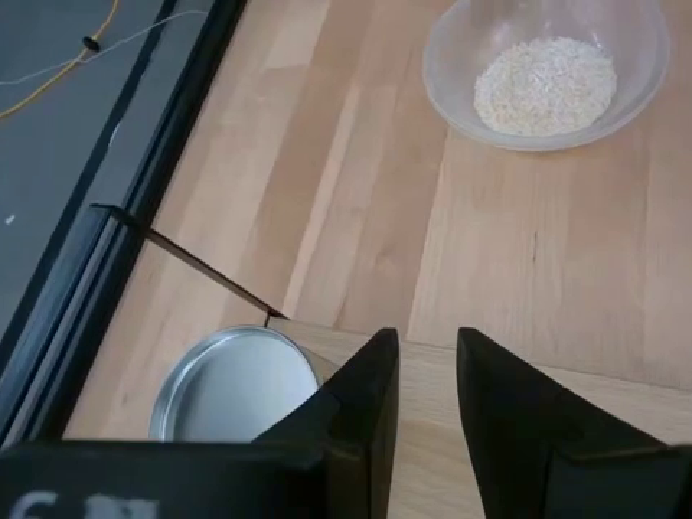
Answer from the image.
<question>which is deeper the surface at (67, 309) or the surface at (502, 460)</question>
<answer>surface at (67, 309)</answer>
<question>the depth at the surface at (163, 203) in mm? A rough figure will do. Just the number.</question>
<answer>425</answer>
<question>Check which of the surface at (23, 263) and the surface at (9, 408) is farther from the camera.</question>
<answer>surface at (23, 263)</answer>
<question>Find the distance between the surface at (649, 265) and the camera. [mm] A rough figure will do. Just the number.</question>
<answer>273</answer>
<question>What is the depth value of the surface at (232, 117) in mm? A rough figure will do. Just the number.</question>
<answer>443</answer>
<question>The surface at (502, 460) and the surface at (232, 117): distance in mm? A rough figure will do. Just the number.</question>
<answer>425</answer>
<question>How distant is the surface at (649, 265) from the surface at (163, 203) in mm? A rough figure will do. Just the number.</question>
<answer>382</answer>
